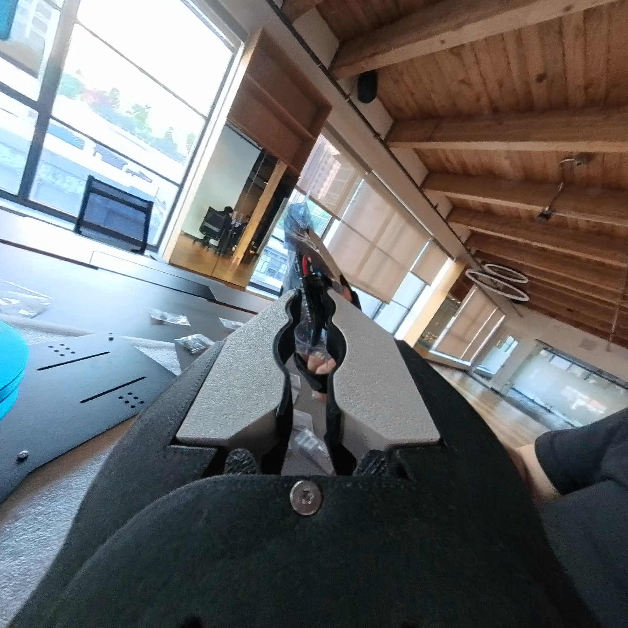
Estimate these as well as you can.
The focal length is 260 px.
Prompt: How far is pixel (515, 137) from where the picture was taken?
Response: 2.603 m

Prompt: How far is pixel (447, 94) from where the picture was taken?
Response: 2.892 m

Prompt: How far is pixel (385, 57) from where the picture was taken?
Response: 2.473 m

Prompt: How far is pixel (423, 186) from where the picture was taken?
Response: 4.627 m

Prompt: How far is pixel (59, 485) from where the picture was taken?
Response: 0.180 m

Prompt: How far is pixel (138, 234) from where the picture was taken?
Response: 2.170 m

